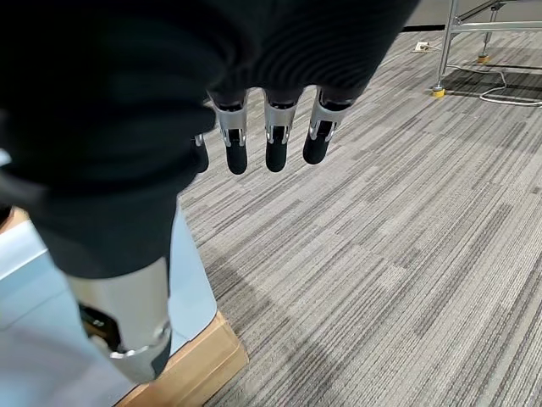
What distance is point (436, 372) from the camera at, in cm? 54.4 centimetres
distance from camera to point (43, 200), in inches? 2.0 inches
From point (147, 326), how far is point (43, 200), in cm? 4.2 centimetres
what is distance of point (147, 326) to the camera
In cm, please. 7.4 centimetres
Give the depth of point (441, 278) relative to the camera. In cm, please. 69.1 centimetres
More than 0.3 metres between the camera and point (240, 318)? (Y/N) Y
